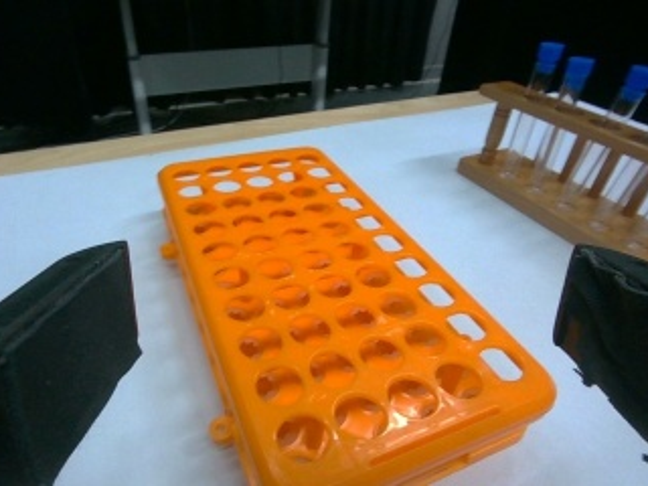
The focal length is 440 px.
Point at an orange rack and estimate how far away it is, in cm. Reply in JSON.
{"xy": [379, 383], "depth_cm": 17.1}
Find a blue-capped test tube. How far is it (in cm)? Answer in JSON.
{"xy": [549, 53], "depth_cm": 33.8}
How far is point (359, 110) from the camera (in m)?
0.618
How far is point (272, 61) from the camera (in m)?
1.809
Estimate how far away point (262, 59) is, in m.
1.784
